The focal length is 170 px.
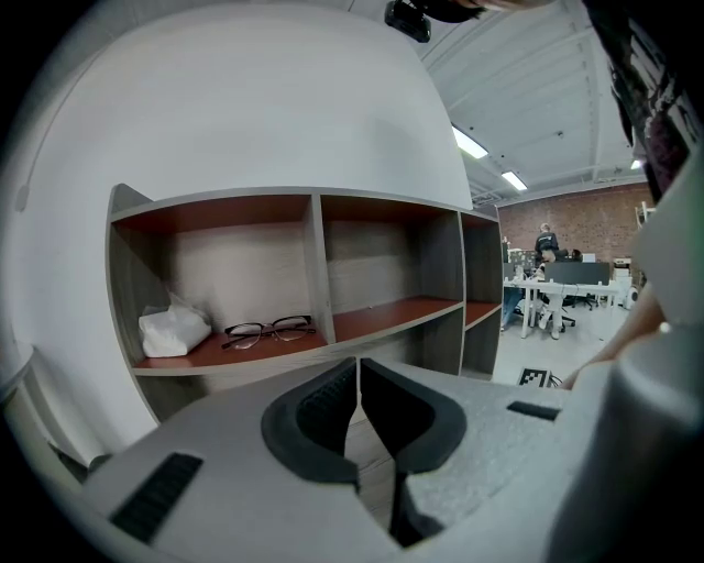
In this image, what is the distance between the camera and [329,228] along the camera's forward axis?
13.27 inches

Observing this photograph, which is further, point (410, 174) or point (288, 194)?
point (410, 174)

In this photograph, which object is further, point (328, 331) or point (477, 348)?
point (477, 348)

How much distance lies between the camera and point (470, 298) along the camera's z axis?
53.7cm

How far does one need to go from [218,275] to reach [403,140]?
59.3cm

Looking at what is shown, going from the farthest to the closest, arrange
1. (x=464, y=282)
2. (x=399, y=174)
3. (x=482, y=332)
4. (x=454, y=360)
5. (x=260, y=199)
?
(x=482, y=332)
(x=399, y=174)
(x=454, y=360)
(x=464, y=282)
(x=260, y=199)

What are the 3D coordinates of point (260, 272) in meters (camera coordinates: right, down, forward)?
(-0.175, -0.015, 0.285)

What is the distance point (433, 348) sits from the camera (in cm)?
42.7

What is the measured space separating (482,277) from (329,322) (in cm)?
55.0

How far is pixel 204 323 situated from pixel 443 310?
0.45 meters

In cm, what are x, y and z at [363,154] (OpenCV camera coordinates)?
(2.3, -31.4, 35.5)

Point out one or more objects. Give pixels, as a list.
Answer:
- pale floor [512, 352]
- white wall [275, 110]
- brick wall [572, 208]

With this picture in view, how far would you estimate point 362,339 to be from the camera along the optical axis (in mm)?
229

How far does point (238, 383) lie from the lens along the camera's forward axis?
0.902 ft

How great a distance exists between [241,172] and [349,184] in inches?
9.00

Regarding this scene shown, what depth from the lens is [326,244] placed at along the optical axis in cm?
33.7

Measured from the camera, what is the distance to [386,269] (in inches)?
15.74

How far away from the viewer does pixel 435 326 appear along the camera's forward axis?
0.42 metres
